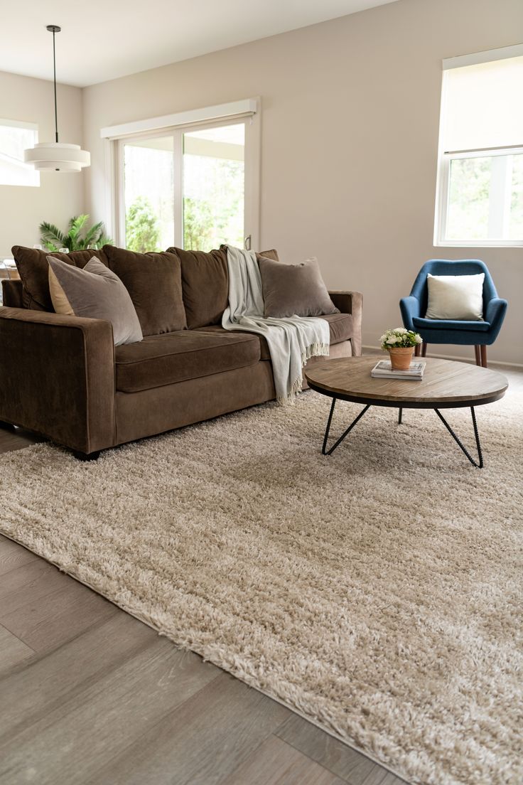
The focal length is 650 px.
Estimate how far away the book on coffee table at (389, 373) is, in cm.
292.4
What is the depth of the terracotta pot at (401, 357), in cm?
298.6
